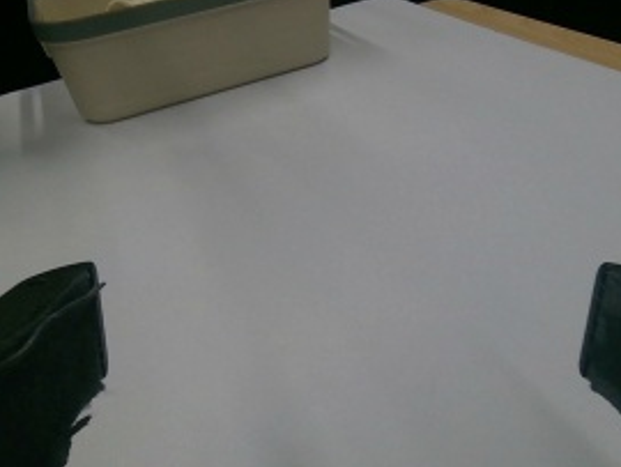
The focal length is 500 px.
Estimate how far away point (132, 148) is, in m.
0.396
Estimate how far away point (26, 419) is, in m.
0.063
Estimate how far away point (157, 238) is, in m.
0.305
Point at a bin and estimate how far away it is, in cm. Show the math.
Position in the image: (182, 40)
Endpoints: (42, 47), (327, 47)
Span in the image = 327 - 42 = 285 px
Physical span: about 24.7 cm
Depth = focal length * physical span / span in the image = 500 * 24.7 / 285 = 43.3 cm
